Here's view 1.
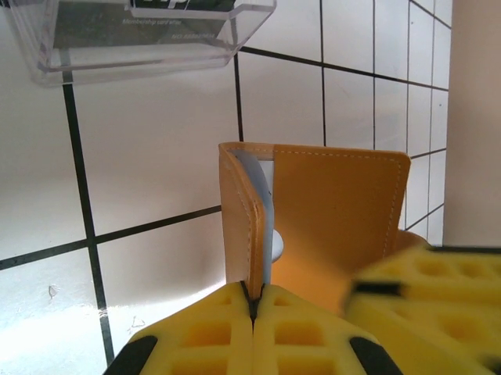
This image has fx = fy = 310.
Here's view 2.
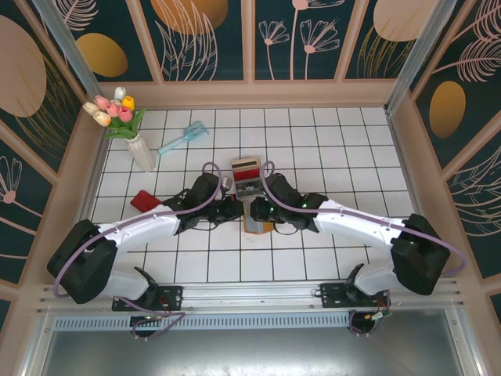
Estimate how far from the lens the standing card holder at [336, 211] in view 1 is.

14.6 centimetres

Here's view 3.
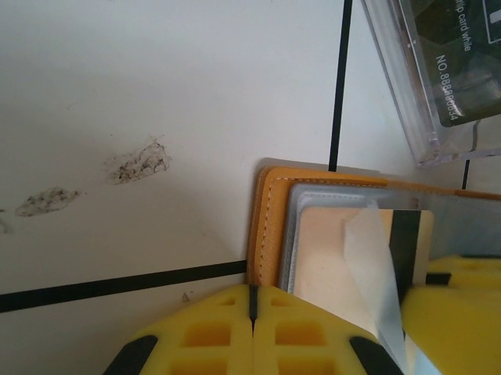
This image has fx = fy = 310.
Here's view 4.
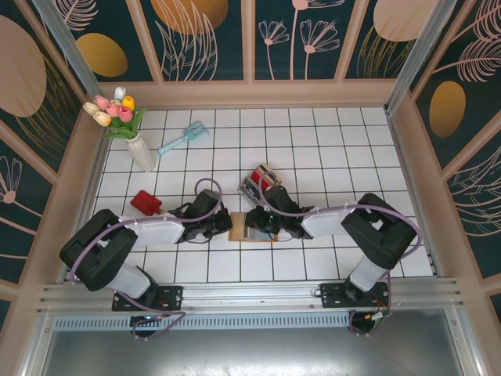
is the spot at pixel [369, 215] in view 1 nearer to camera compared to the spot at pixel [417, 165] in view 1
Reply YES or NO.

YES

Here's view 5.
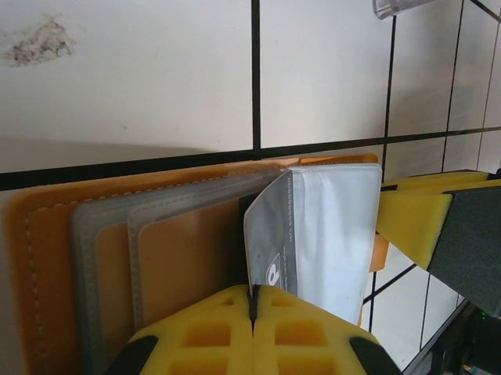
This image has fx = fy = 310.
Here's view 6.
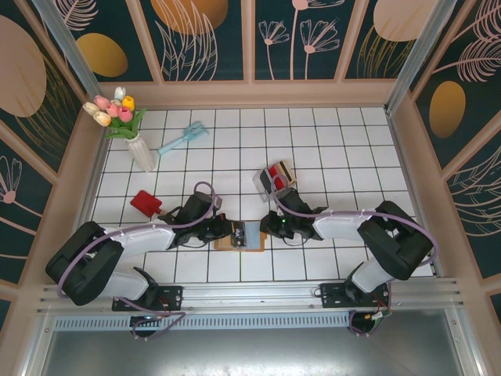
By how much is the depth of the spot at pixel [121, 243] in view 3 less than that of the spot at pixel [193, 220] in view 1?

10.9 centimetres

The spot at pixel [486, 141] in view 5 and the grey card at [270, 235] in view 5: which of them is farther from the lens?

The spot at pixel [486, 141] in view 5

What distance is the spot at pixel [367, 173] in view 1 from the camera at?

13.8 centimetres

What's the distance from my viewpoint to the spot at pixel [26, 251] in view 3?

6.4 centimetres

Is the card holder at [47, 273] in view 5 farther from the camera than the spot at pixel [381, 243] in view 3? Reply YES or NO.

NO

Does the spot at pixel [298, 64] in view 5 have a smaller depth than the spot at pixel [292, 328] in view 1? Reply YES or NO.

NO

